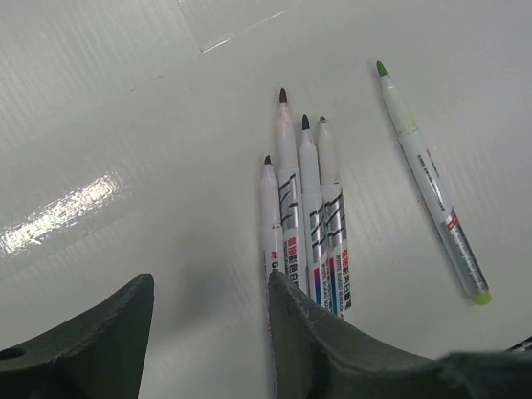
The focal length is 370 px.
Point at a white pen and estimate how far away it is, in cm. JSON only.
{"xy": [418, 156], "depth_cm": 17.5}
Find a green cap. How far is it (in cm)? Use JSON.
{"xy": [481, 299], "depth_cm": 19.1}
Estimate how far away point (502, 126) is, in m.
0.185
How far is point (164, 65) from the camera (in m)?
0.162
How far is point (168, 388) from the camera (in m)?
0.187
